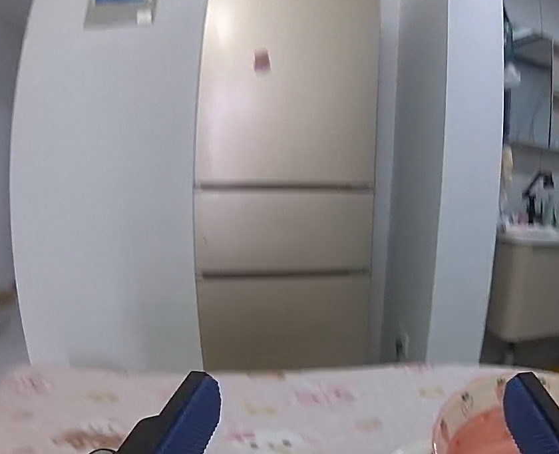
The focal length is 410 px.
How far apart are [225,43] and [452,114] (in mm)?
754

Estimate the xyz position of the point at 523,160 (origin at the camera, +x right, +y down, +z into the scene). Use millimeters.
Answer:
(1159, -351, 1706)

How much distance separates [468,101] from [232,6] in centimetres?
82.0

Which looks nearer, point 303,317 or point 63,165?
point 303,317

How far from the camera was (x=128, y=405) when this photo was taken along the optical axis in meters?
0.434

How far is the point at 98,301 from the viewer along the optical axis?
5.385ft

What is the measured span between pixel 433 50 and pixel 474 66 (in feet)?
0.557

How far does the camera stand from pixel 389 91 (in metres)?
1.655

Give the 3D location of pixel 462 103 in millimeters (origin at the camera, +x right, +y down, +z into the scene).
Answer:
(593, -429, 1231)

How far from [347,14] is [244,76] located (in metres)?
0.358

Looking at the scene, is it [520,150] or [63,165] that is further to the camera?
[520,150]

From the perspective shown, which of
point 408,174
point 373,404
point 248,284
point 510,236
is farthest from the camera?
point 408,174

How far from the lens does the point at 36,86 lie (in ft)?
4.910

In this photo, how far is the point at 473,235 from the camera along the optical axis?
1.289 m

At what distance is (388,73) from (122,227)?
1290 mm

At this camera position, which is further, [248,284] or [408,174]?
[408,174]

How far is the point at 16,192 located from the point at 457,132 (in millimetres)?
1791

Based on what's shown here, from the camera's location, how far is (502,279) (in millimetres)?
1387

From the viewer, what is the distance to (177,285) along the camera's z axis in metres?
1.668

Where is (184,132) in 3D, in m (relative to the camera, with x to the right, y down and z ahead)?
(-0.393, -0.381, 1.592)

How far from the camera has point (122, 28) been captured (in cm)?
150.6

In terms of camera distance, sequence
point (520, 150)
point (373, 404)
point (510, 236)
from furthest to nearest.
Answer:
point (520, 150) → point (510, 236) → point (373, 404)

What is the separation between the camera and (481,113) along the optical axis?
4.070 ft
